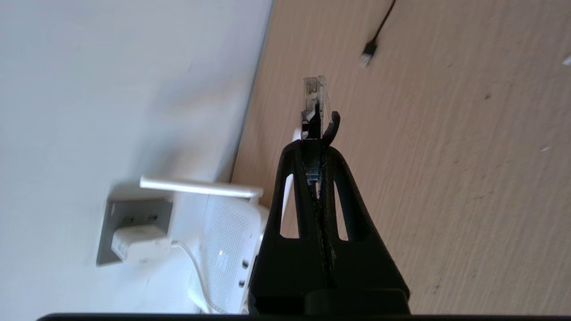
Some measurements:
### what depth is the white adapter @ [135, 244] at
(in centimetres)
36.3 cm

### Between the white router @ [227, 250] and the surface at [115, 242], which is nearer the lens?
The surface at [115, 242]

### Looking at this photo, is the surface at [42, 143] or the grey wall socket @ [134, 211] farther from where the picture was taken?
The grey wall socket @ [134, 211]

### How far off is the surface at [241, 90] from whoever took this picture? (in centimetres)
46.3 cm

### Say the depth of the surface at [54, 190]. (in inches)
12.4 in

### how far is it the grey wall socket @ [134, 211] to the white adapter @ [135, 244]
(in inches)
1.8 in

